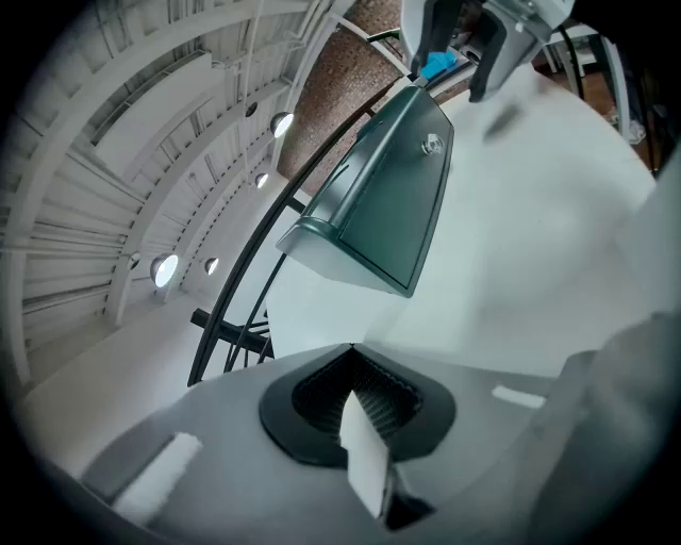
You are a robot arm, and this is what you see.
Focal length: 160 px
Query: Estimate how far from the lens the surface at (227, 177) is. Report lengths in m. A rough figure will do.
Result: That's 3.13 metres.
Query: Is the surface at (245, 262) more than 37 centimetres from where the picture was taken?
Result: yes
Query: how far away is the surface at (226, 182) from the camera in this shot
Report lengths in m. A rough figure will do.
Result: I'd say 3.14 metres.
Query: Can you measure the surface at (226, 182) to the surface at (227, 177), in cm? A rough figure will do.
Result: Somewhere around 15 centimetres.
